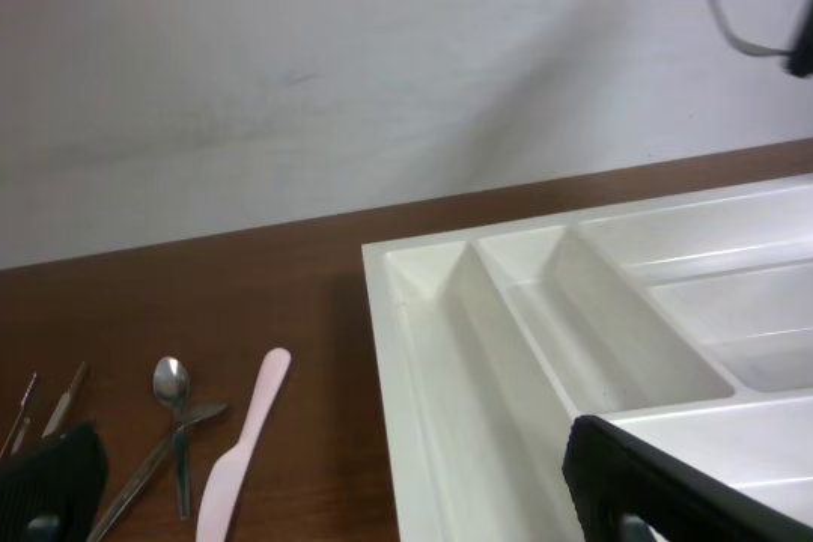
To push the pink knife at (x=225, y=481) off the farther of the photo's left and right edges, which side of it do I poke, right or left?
left
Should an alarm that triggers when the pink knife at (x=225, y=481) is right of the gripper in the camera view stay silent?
yes
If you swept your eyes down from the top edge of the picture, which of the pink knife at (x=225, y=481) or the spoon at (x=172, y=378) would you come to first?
the spoon
